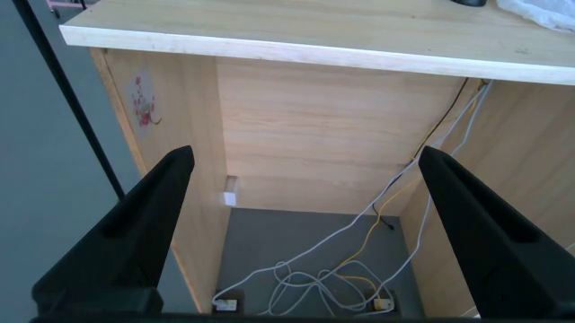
closer to viewer the spot at pixel [331, 53] vs the spot at pixel [503, 256] = spot at pixel [503, 256]
the spot at pixel [284, 197] camera range (inches) = 48.4
range the spot at pixel [446, 252] to the spot at pixel [28, 196] (inches) = 63.9
